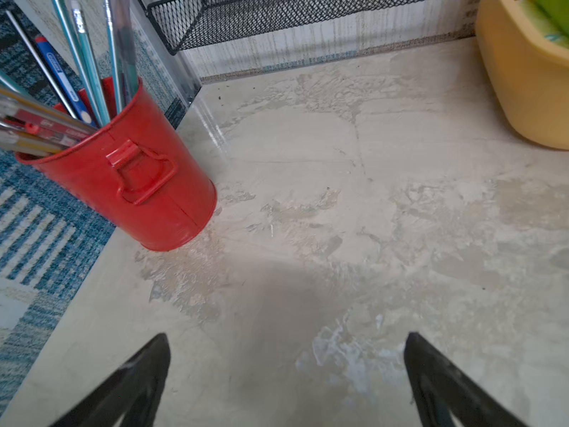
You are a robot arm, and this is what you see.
Is the surface at (122,284) located more distant from the camera compared to the surface at (511,329)?
Options: No | Yes
Yes
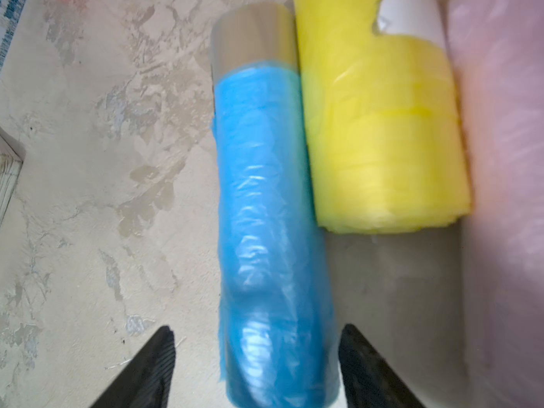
Is the surface at (290,98) located more distant from the camera compared to the surface at (476,346)?
Options: Yes | No
Yes
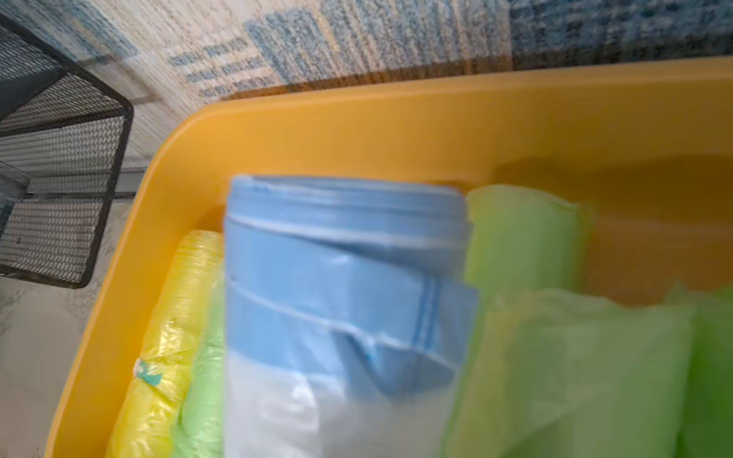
Is the surface at (42,424) located more distant from the camera compared to the surface at (254,21)?
Options: No | Yes
Yes
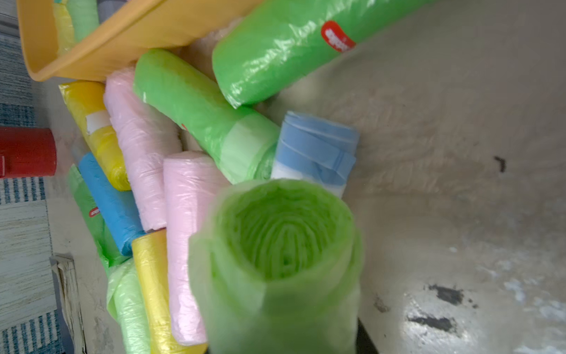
Is the surface at (36,83) located more distant from the camera compared to the surface at (227,27)?
Options: No | Yes
Yes
